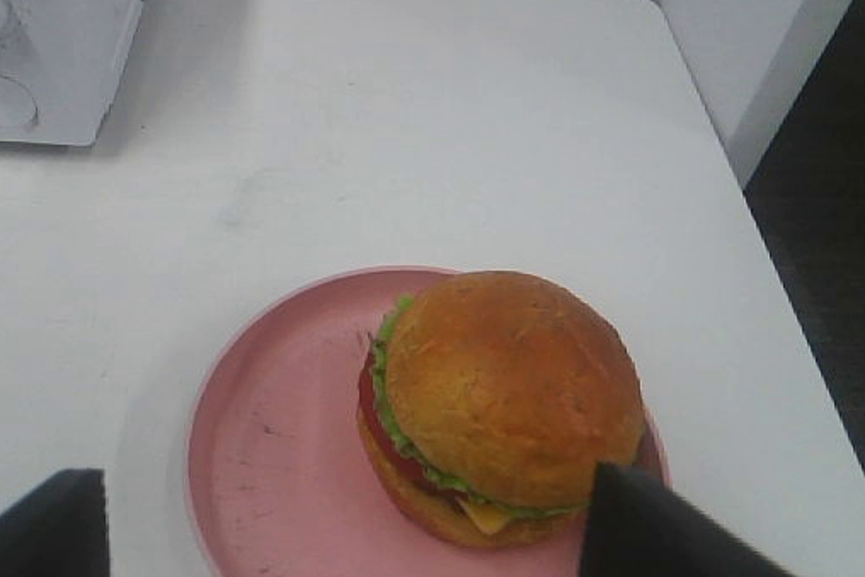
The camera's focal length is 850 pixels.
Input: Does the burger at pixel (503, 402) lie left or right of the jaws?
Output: Right.
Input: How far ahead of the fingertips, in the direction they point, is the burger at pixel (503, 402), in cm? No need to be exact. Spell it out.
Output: Seventeen centimetres.
